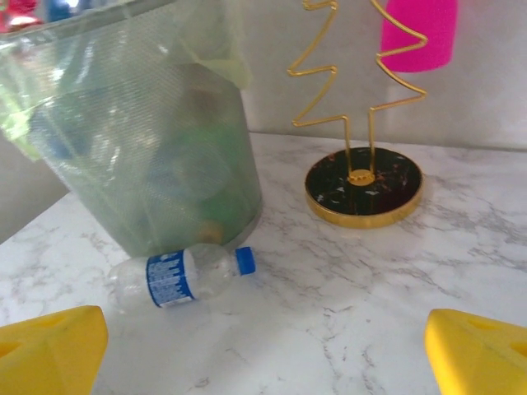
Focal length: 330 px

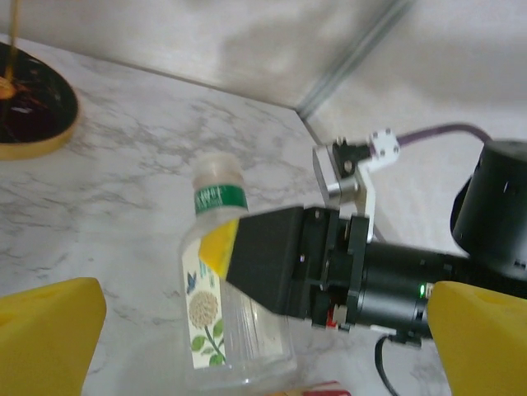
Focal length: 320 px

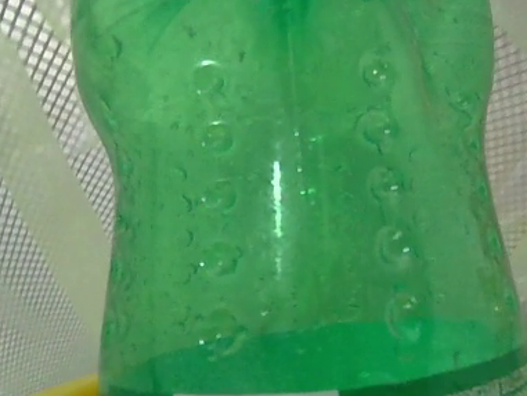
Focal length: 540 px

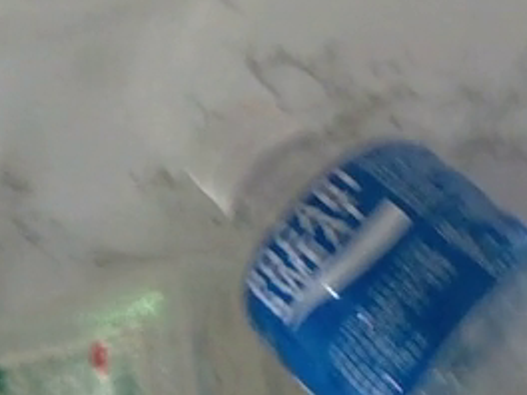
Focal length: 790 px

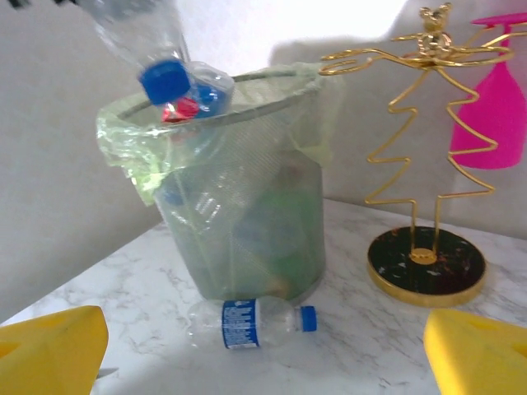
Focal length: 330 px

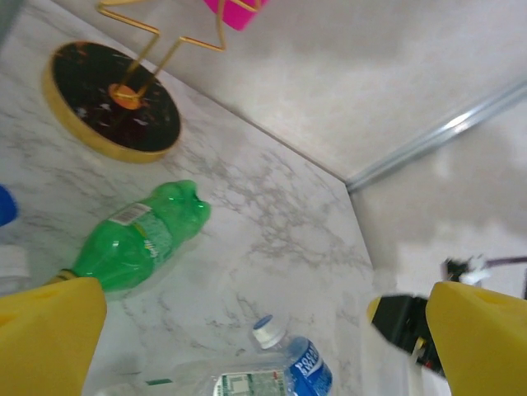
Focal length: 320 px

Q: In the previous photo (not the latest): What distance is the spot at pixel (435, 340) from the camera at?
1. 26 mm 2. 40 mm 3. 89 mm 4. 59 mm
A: 3.
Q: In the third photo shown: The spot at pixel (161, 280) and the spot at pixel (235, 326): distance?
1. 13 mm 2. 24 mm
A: 1.
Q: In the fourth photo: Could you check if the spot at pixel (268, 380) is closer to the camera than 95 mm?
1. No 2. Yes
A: 1.
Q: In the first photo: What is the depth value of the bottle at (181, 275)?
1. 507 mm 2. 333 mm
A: 2.
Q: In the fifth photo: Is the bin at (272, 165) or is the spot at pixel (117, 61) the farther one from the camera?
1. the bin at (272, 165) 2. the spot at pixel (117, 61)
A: 2.
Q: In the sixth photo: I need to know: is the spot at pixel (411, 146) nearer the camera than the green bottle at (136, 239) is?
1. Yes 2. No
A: 2.
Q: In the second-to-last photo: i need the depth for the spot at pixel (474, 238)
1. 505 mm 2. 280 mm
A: 1.
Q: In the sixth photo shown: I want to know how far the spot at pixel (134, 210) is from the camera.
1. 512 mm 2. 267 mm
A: 2.
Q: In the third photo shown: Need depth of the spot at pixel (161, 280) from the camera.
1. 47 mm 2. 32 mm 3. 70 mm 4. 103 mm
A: 3.
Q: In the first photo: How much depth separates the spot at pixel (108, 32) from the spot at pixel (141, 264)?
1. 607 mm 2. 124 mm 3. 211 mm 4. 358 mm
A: 2.
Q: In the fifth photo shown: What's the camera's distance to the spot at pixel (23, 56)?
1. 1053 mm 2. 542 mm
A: 2.
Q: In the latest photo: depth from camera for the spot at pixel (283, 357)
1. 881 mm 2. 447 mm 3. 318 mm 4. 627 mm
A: 3.
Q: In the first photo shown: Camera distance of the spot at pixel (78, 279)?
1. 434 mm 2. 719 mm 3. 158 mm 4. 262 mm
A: 1.
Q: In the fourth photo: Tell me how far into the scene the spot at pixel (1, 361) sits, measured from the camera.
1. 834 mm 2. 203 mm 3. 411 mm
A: 2.
